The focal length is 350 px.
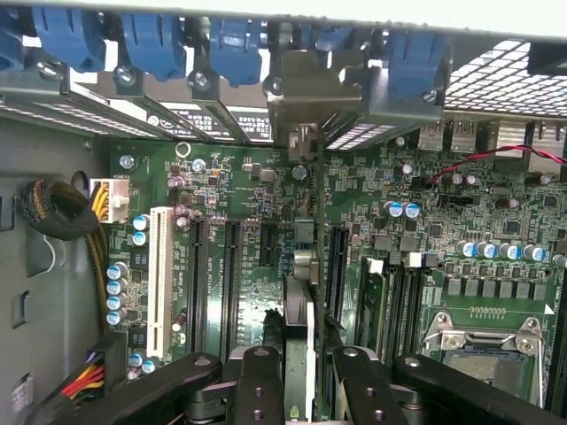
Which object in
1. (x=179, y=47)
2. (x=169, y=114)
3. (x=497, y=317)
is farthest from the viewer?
(x=497, y=317)

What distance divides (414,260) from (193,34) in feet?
0.511

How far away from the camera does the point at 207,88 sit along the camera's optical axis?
9.4cm

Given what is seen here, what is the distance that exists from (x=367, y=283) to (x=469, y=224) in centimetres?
7.3

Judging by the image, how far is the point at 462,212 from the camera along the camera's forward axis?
0.676 ft

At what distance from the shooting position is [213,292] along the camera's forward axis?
209 millimetres

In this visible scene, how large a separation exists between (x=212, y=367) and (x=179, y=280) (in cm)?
11.8

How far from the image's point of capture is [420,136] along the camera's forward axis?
18.6cm

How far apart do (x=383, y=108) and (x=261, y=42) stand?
3.6 cm

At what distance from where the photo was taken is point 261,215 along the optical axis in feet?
0.675

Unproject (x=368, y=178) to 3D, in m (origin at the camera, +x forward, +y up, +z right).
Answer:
(0.204, 0.022, 0.050)

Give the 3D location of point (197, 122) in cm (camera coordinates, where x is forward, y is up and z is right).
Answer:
(14.4, 3.9, -3.5)

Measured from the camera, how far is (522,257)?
8.21 inches

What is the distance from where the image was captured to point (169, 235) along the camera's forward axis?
0.199m

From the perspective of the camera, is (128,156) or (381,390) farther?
(128,156)

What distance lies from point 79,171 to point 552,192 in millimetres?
271

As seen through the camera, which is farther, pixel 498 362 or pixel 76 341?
pixel 498 362

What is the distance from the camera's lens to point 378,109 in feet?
0.309

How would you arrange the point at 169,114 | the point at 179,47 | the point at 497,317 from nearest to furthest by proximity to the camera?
the point at 179,47, the point at 169,114, the point at 497,317

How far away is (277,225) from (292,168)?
34mm

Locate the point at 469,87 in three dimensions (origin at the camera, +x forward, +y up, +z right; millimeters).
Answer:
(131, 49, 70)

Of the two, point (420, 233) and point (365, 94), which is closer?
point (365, 94)

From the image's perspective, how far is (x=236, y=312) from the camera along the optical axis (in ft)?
0.688
